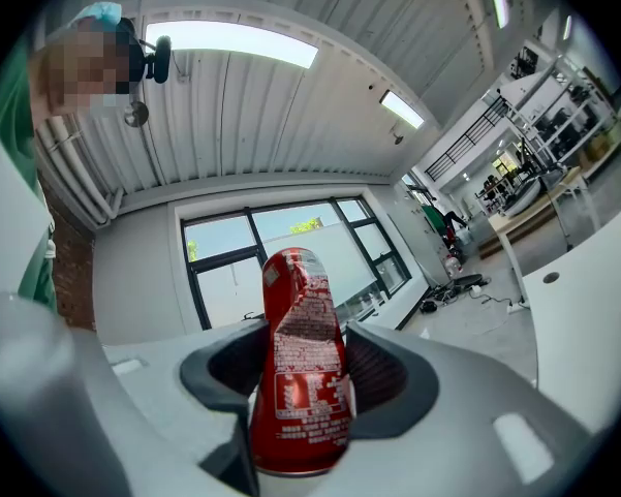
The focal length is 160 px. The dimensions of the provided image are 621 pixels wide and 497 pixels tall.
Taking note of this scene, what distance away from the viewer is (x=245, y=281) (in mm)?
1772

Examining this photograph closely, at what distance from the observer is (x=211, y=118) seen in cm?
109.4

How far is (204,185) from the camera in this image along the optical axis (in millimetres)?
1633

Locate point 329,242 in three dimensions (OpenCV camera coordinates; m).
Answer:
(0.311, -0.103, 2.583)

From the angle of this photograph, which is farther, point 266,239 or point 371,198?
point 371,198

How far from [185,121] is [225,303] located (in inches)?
76.32

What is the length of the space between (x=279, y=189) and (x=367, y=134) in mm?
1751

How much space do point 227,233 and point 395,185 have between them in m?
4.469

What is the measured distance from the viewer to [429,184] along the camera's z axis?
20.927 ft

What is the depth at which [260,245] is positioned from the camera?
199.3cm

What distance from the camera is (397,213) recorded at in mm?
2868

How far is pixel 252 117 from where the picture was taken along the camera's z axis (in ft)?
4.243

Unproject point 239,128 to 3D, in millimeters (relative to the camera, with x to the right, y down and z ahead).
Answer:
(-768, -1293, 1340)

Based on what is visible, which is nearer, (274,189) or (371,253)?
(274,189)

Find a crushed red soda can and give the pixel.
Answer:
(301,375)

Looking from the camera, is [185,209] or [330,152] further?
[330,152]

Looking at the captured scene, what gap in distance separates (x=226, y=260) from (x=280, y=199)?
1232 millimetres

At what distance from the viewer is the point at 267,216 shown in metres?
2.330
